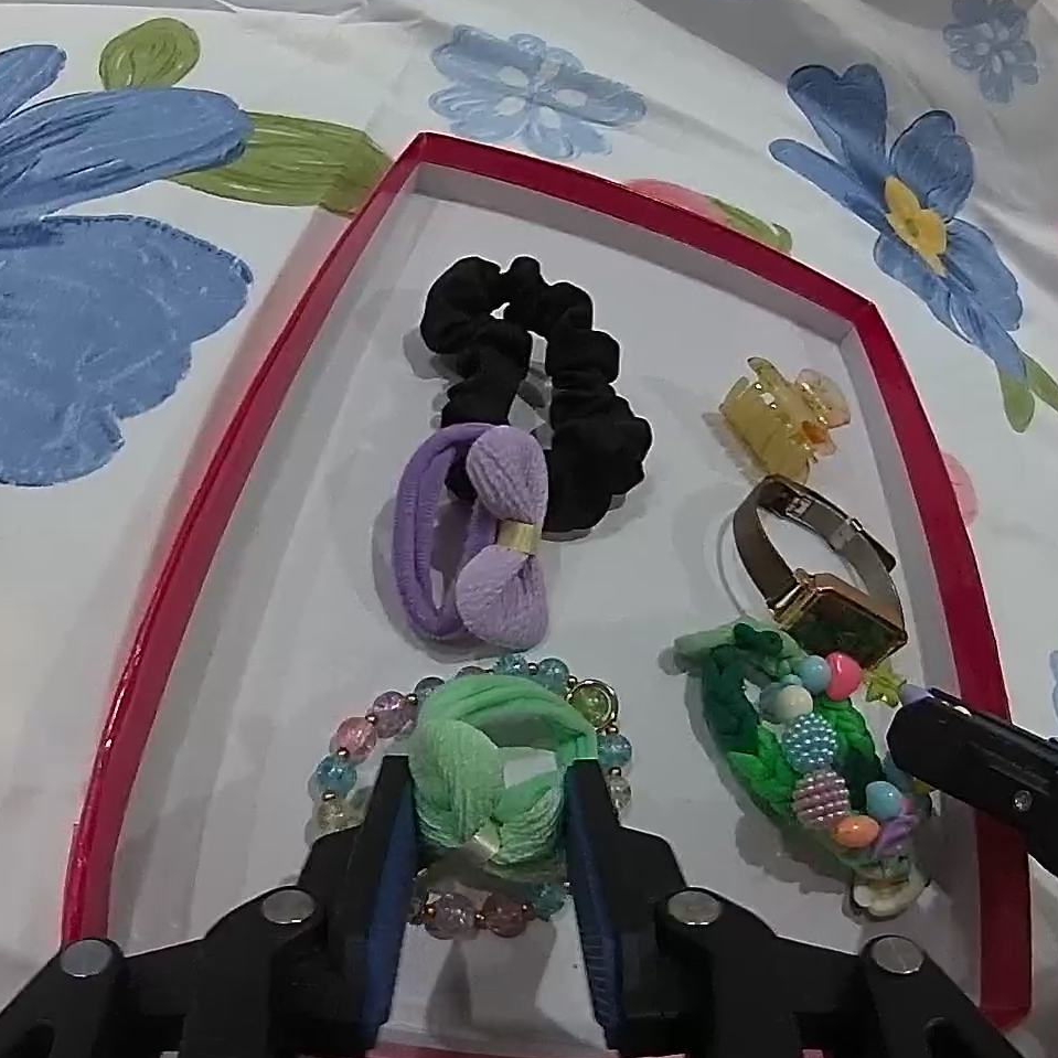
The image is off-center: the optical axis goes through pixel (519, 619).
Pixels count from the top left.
Q1. Estimate the camera-relative 3D coordinates of the black scrunchie. Units: meters. Axes: x right, y up, z backward.
A1. (0.027, 0.041, -0.169)

Q2. Compute the position of the purple hair clip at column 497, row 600 relative to the camera in meters. Axis convention: x right, y up, z backward.
A2. (0.001, 0.001, -0.143)

